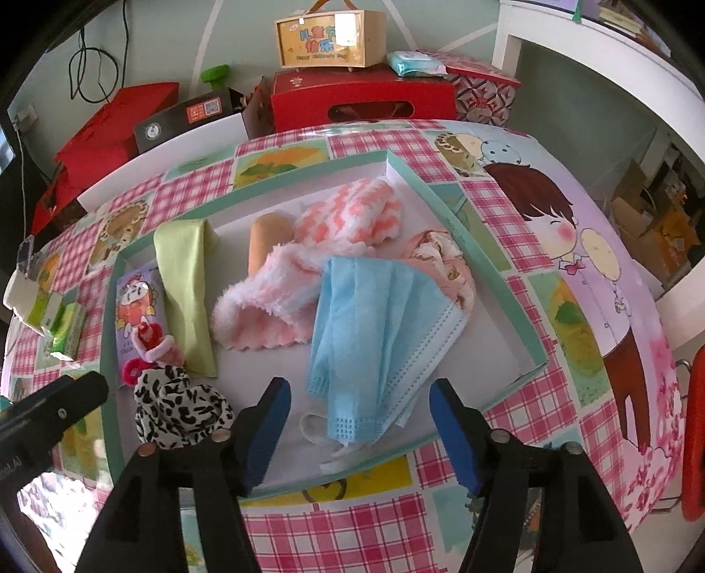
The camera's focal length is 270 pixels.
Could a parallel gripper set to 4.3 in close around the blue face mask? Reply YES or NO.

YES

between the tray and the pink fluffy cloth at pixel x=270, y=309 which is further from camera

the tray

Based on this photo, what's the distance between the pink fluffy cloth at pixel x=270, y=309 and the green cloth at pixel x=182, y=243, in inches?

about 4 in

